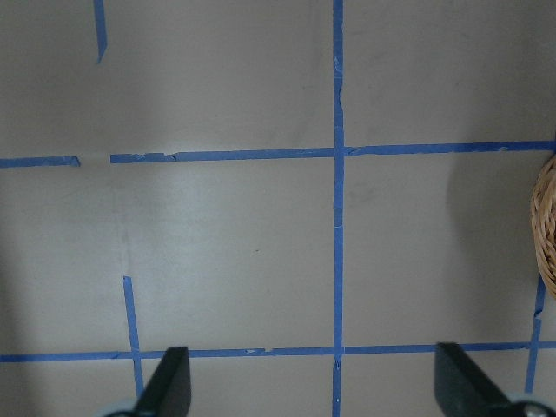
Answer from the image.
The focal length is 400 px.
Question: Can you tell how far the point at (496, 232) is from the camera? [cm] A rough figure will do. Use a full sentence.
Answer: From the lens, the point at (496, 232) is about 46 cm away.

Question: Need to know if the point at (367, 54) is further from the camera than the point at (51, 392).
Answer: Nope

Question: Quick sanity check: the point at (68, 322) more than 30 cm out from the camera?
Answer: Yep

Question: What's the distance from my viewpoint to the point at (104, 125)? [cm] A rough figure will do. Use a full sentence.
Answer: By my estimate, the point at (104, 125) is 43 cm from the camera.

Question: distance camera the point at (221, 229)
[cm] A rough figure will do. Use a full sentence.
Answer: By my estimate, the point at (221, 229) is 46 cm from the camera.

